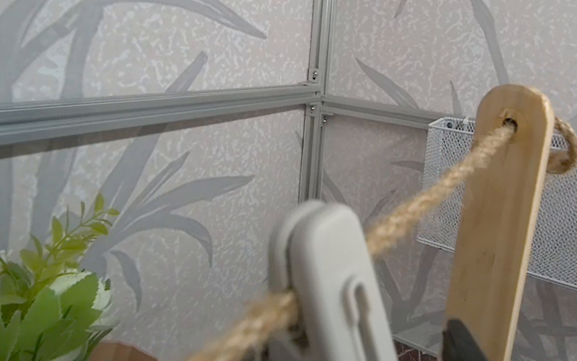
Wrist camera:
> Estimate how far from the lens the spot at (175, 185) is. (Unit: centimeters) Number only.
62.2
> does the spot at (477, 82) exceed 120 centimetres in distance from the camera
no
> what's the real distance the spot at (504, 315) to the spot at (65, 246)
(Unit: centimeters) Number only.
28.7
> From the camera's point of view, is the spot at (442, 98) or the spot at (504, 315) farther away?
spot at (442, 98)
